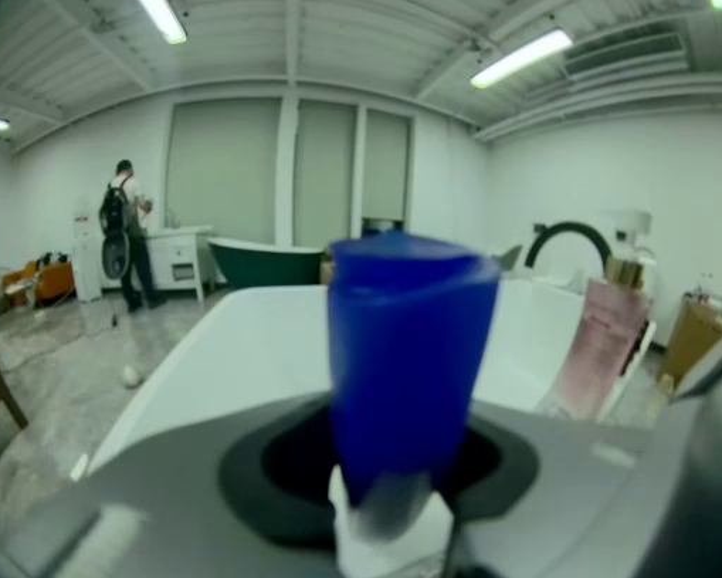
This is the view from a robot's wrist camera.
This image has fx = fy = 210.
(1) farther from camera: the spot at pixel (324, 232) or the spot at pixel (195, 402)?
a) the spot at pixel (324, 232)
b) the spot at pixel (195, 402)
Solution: a)
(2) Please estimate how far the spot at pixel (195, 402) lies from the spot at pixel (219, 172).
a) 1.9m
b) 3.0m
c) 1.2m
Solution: b)
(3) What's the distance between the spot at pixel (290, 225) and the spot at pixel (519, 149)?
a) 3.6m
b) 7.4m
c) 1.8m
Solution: a)
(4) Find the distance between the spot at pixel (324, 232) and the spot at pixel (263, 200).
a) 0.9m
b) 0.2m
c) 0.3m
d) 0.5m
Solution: a)
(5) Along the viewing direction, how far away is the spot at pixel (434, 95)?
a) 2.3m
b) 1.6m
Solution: a)
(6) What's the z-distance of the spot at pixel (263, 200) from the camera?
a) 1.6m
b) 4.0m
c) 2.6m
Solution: c)
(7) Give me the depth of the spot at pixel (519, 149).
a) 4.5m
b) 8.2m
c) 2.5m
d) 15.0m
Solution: c)
